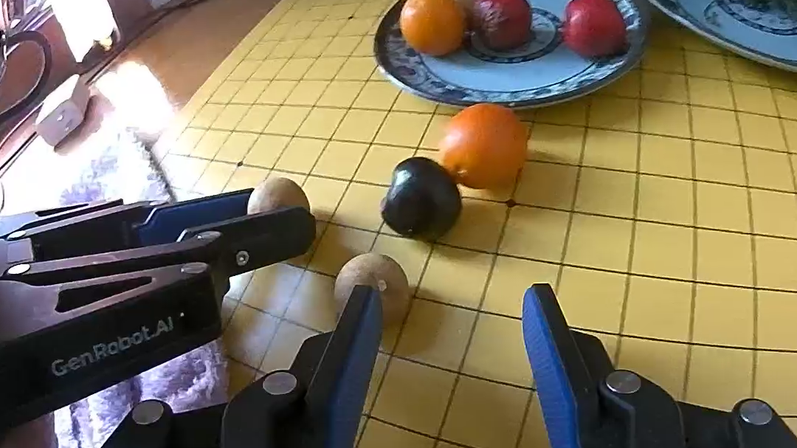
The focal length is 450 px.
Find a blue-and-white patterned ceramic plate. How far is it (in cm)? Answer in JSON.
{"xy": [454, 76], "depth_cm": 21.7}
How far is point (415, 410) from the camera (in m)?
0.125
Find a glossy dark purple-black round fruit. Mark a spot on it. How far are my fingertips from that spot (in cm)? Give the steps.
Where the fingertips would meet: pixel (459, 304), depth ≈ 12.9 cm
Glossy dark purple-black round fruit: pixel (420, 198), depth ≈ 14.9 cm
Ahead = object depth − fingertip depth = 14.9 − 12.9 = 2.0 cm
Right of the fingertips ≈ -1.3 cm
Down from the fingertips ≈ -3.0 cm
Distance = √(ahead² + right² + down²) = √(2.0² + (-1.3)² + (-3.0)²) = 3.8 cm
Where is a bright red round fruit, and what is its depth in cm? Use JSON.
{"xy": [595, 26], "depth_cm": 18.8}
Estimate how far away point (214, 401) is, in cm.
12.6
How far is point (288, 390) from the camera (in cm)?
7.2
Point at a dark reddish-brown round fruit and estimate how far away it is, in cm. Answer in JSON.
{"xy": [502, 21], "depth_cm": 20.5}
